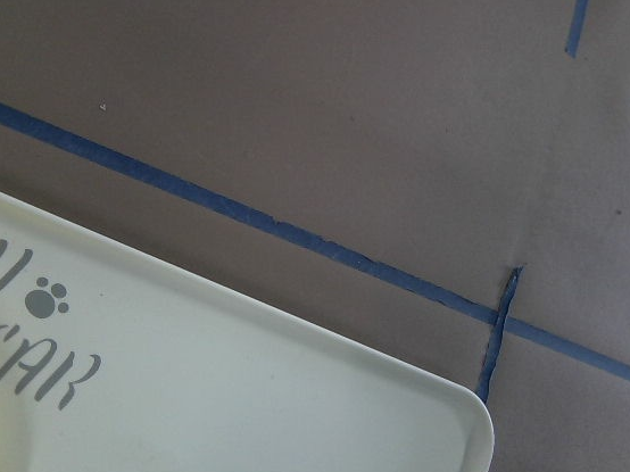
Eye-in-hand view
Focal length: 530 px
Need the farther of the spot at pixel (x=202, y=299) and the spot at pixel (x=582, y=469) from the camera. The spot at pixel (x=582, y=469)
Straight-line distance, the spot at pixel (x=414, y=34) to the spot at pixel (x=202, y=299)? 0.217 m
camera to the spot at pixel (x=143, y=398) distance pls 0.268 m
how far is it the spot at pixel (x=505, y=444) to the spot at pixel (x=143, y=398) 0.228 m
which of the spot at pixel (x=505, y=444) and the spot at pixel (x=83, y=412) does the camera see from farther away The spot at pixel (x=505, y=444)
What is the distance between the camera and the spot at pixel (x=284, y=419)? 0.292 m
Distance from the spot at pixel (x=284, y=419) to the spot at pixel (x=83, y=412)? 0.103 m
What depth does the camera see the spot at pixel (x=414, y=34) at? 0.345 m
